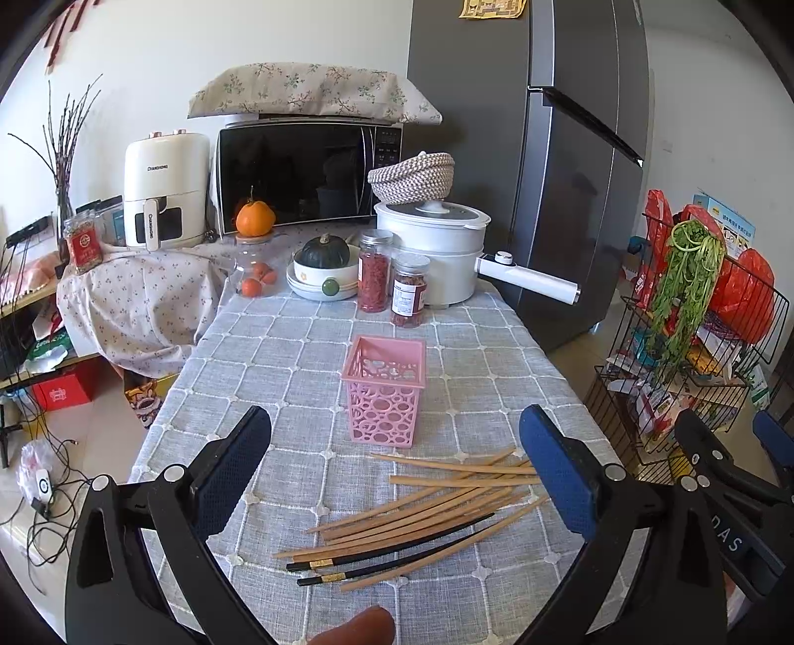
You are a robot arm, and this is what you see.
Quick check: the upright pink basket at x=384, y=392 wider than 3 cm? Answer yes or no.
yes

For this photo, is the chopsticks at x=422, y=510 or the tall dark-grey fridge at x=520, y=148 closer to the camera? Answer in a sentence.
In the comparison between the chopsticks at x=422, y=510 and the tall dark-grey fridge at x=520, y=148, the closer to the camera is the chopsticks.

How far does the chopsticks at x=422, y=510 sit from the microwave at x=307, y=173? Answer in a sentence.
The Euclidean distance from the microwave at x=307, y=173 to the chopsticks at x=422, y=510 measures 67.8 cm.

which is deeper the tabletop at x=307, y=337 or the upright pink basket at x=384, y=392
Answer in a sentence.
Depth comparison of the tabletop at x=307, y=337 and the upright pink basket at x=384, y=392: the farther is the tabletop.

